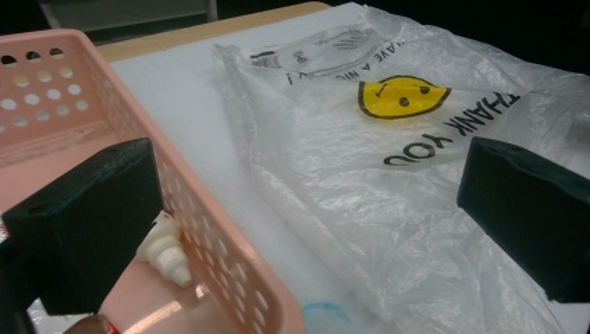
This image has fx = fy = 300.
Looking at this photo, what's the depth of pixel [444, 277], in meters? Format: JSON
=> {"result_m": 0.209}
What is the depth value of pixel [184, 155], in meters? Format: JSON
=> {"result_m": 0.269}
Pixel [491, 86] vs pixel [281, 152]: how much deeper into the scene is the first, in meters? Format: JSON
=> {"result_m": 0.092}
